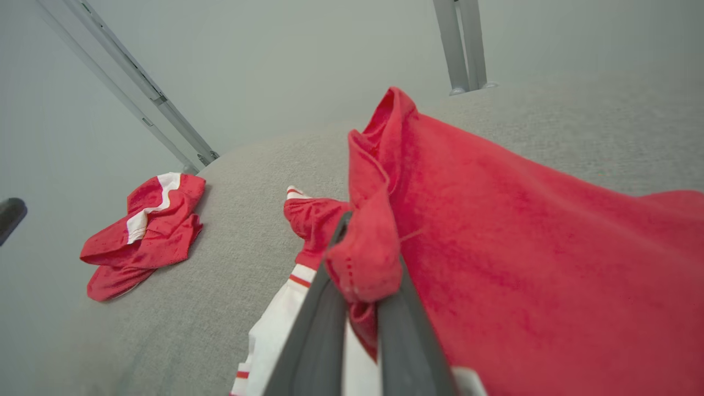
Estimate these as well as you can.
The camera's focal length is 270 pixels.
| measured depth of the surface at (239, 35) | 73 cm |
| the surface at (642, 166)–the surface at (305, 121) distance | 81 cm |
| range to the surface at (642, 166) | 17 cm |
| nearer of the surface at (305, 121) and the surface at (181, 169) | The surface at (305, 121) |
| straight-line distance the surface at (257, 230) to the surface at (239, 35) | 68 cm |
